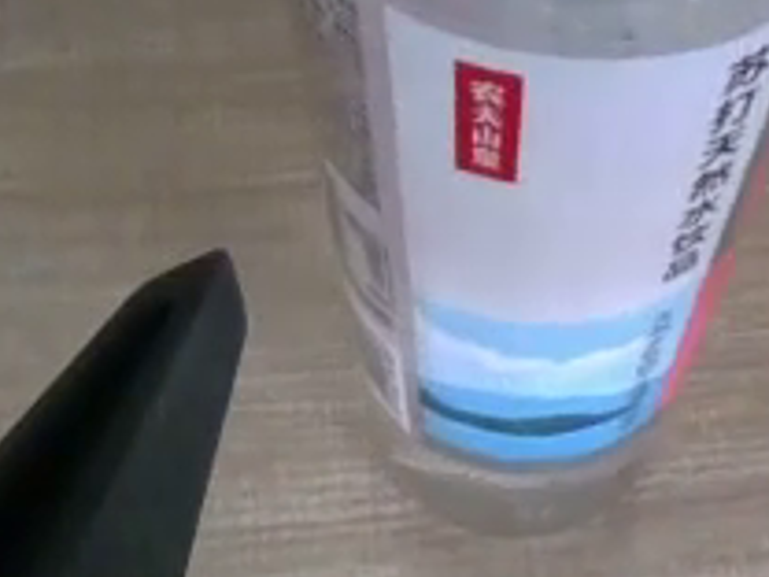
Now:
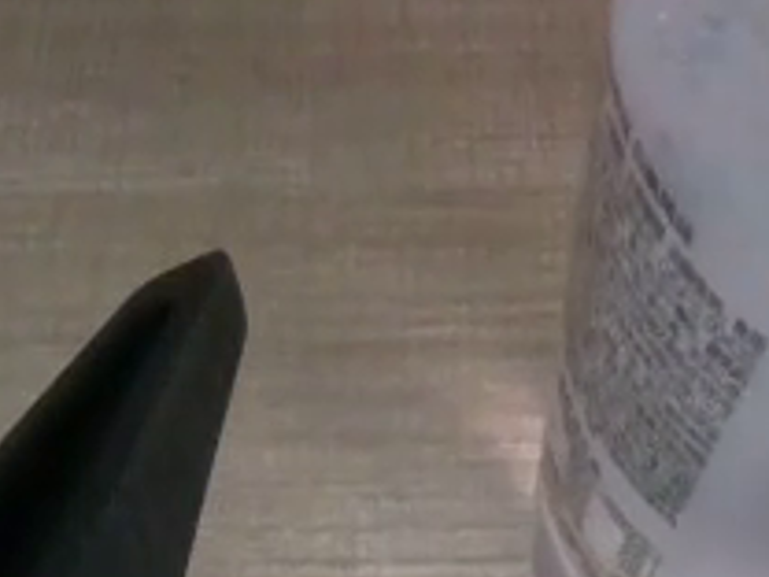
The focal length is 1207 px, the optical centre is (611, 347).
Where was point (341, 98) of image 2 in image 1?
out of view
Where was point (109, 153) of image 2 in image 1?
out of view
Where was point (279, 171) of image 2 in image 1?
[148, 45]
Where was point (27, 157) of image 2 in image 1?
out of view
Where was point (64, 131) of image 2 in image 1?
out of view
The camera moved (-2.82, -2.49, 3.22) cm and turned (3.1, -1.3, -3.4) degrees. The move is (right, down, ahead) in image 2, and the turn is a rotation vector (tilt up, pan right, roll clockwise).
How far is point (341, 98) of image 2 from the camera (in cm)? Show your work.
Same point in image 1: out of view, so can't triangulate
Estimated depth ≈ 27.5 cm
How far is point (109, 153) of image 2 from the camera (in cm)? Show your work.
Same point in image 1: out of view, so can't triangulate
Estimated depth ≈ 26.0 cm
